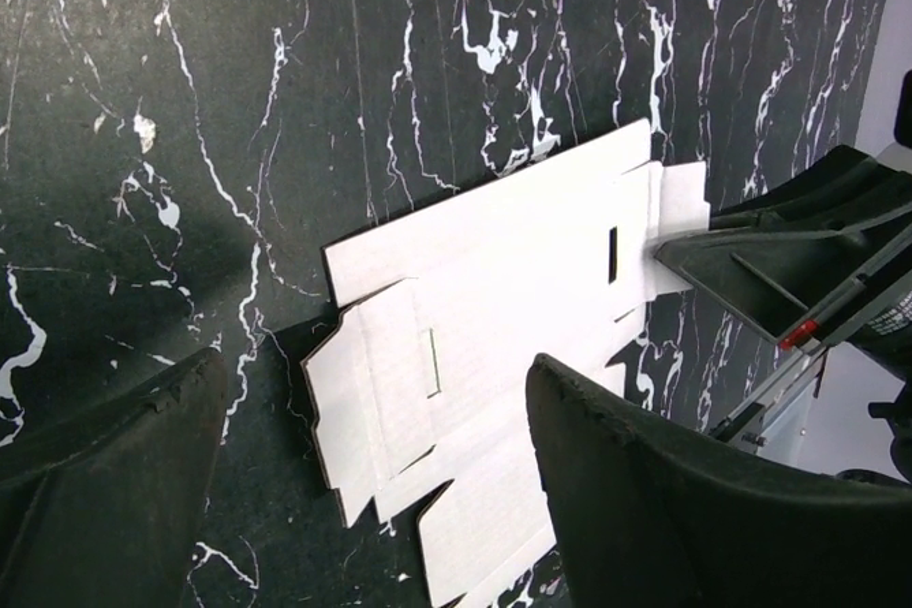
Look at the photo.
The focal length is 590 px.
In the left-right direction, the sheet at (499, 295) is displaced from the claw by 5cm right.
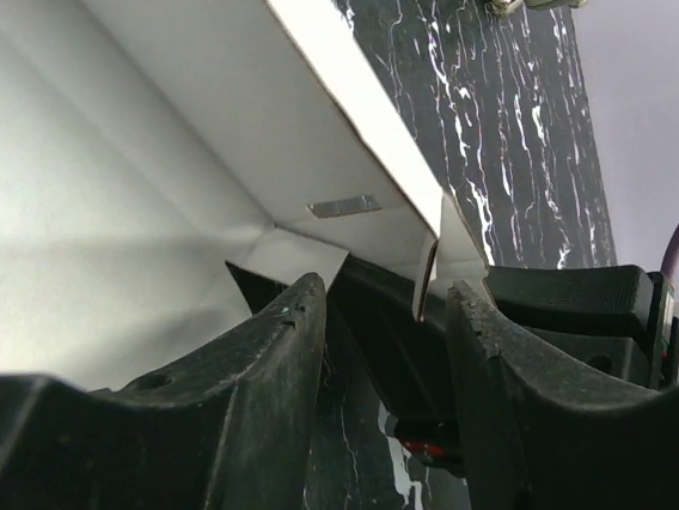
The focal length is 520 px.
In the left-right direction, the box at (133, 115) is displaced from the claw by 8cm left.
